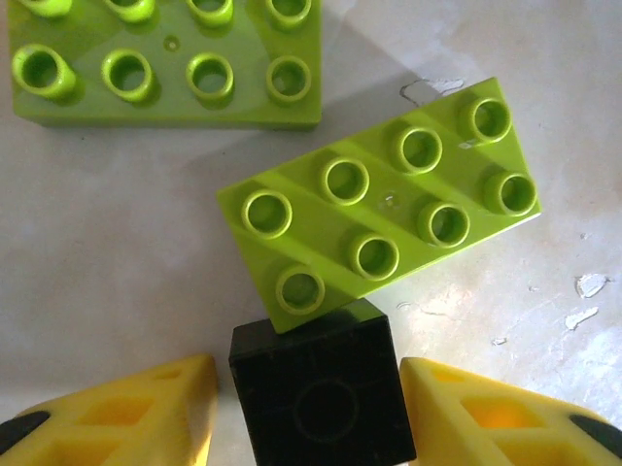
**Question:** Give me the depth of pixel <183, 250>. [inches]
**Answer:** 3.6 inches

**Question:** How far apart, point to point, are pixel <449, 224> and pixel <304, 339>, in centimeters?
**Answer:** 3.7 centimeters

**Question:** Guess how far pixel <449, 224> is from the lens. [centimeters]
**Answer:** 7.9 centimeters

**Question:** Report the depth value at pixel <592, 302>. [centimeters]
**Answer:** 10.7 centimeters

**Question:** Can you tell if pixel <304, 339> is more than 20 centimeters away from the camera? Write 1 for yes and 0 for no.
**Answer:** 0

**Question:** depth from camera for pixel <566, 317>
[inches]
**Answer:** 4.2 inches

